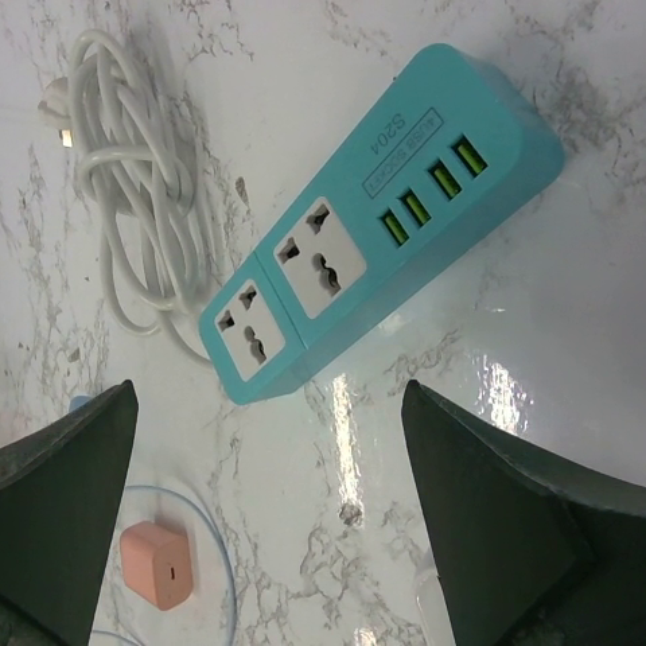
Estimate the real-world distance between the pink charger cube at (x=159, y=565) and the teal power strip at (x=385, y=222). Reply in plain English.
The distance is about 25.5 cm.

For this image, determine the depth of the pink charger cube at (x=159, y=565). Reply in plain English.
About 31.9 cm.

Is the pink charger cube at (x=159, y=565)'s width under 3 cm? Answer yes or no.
No.

